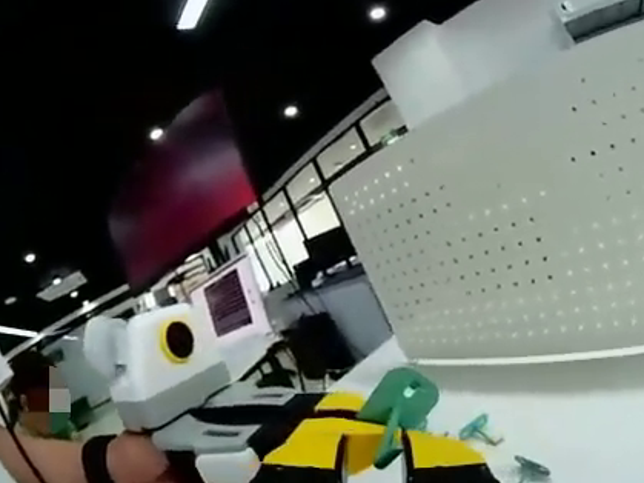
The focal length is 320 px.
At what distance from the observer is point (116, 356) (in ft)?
0.521

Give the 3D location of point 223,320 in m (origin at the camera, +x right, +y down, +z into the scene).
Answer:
(-0.298, 0.226, 0.919)

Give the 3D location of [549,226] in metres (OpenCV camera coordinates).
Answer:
(0.262, -0.025, 0.312)

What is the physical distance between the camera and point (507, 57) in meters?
2.074

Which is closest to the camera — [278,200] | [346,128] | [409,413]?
[409,413]

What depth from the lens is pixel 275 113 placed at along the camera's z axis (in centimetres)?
392.0

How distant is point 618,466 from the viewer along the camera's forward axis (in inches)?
5.31

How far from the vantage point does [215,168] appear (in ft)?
2.403

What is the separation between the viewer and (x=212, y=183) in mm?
742

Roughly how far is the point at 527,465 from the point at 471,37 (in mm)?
3082

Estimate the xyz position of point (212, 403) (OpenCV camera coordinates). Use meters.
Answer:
(-0.070, 0.096, 0.174)

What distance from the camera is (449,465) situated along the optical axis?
6.7 cm

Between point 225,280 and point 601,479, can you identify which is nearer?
point 601,479

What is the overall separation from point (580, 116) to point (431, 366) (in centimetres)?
47.0

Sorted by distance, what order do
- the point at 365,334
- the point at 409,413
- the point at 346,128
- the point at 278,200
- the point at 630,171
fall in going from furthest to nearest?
the point at 278,200
the point at 346,128
the point at 365,334
the point at 630,171
the point at 409,413

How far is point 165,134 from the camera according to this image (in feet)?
2.591

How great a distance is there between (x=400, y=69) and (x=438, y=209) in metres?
2.796

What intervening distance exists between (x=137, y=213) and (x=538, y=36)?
2881 mm

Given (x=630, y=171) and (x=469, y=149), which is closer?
(x=630, y=171)

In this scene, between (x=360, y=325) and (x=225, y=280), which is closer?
(x=225, y=280)

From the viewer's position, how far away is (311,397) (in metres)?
0.159

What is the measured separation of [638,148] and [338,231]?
3.006m

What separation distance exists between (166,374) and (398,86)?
311.4 centimetres
